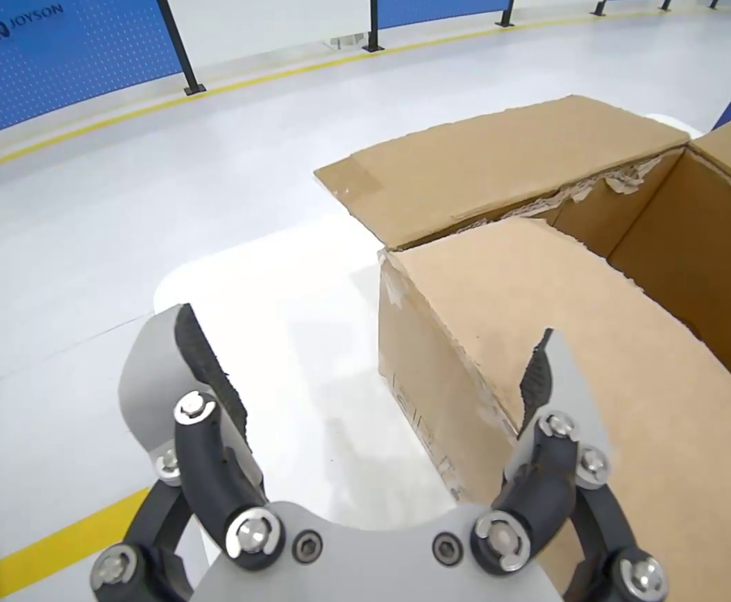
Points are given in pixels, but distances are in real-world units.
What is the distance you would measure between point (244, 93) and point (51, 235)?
146.9 centimetres

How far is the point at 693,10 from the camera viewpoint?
4.29m

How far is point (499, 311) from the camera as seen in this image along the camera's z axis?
0.14 metres

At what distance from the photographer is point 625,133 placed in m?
0.27

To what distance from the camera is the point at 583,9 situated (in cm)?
366.5

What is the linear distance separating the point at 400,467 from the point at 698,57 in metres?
4.96

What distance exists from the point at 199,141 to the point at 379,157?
6.631ft

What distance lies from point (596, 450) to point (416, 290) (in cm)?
8.7

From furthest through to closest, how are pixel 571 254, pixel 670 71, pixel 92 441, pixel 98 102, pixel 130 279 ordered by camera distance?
pixel 670 71 > pixel 98 102 > pixel 130 279 > pixel 92 441 > pixel 571 254

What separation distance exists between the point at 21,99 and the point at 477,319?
296.4cm

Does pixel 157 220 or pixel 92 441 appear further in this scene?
pixel 157 220

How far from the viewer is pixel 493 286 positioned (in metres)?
0.14

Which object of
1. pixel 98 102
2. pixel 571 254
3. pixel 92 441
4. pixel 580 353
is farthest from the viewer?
pixel 98 102

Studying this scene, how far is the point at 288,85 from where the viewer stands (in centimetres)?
230.6

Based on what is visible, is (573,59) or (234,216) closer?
(234,216)

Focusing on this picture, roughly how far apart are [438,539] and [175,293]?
1.273 ft

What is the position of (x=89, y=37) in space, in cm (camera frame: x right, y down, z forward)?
(-160.6, -153.8, 185.6)

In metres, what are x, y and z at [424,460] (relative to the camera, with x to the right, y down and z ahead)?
(0.048, 0.128, 0.260)

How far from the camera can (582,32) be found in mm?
3153

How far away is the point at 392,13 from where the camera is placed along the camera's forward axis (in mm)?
2616

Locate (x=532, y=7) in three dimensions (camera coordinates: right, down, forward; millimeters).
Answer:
(1732, -3053, 3330)

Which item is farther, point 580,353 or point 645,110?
point 645,110

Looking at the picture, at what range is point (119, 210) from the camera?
152.9 centimetres
